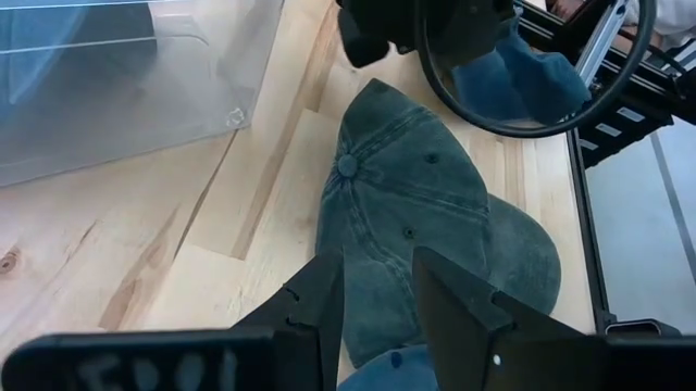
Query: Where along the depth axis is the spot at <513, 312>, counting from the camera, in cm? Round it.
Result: 7 cm
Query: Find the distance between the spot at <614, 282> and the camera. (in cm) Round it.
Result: 152 cm
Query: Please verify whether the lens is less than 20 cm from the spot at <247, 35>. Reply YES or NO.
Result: NO
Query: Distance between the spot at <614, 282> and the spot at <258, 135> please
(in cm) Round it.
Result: 179 cm
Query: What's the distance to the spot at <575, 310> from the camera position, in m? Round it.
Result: 0.32 m
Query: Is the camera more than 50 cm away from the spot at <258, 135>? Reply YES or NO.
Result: NO
